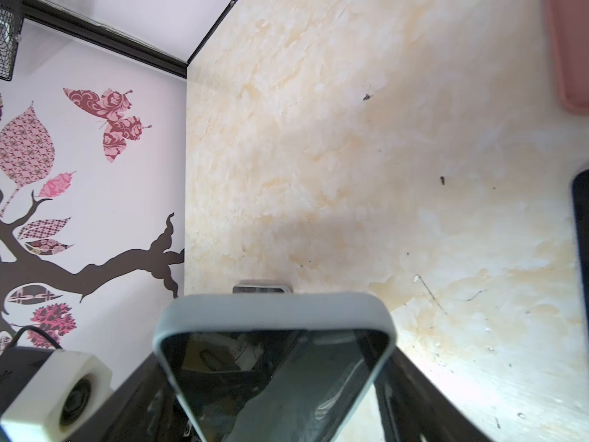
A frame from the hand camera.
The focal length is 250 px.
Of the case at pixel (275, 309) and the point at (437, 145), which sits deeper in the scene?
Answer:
point at (437, 145)
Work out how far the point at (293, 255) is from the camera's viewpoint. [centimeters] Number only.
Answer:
35.3
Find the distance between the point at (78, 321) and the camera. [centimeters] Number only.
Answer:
54.5
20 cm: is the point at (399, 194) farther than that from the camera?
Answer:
yes
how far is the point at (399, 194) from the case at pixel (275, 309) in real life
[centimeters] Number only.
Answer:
21.8
